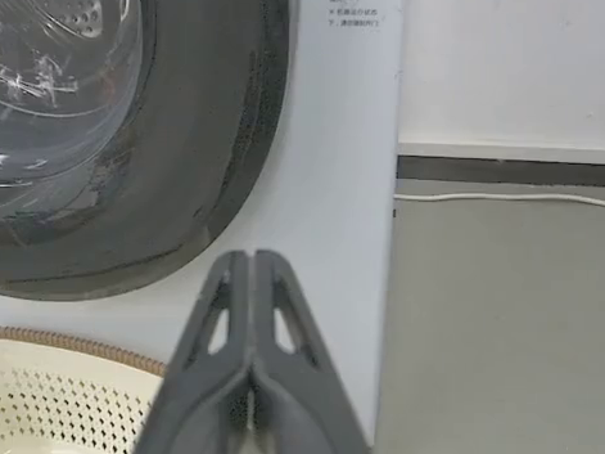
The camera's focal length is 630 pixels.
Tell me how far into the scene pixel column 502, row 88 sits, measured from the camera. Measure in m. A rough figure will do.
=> 0.96 meters
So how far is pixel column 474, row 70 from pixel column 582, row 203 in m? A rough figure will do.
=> 0.27 meters
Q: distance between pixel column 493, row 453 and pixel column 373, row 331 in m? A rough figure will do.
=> 0.24 meters
